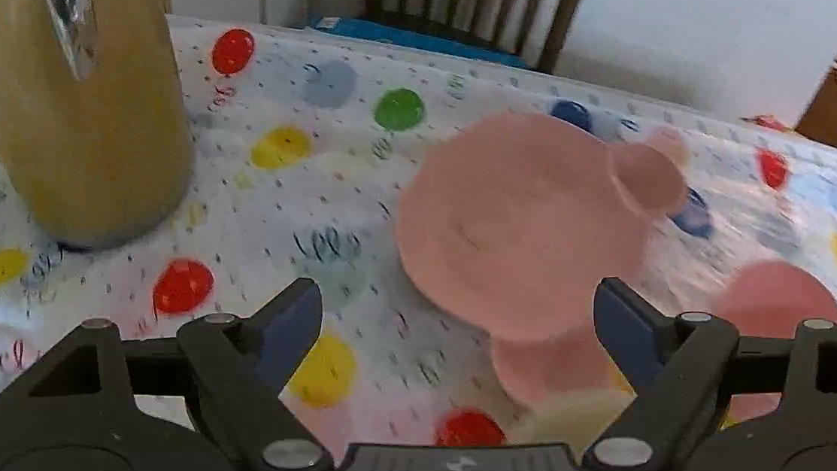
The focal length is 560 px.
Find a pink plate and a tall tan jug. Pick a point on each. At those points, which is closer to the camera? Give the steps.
Pink plate: pixel (521, 210), depth ≈ 40.9 cm
Tall tan jug: pixel (65, 30), depth ≈ 19.9 cm
Compare the depths: 19.9 < 40.9
Closer: tall tan jug
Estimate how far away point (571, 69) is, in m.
1.304
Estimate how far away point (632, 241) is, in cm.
39.7
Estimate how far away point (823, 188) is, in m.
0.488
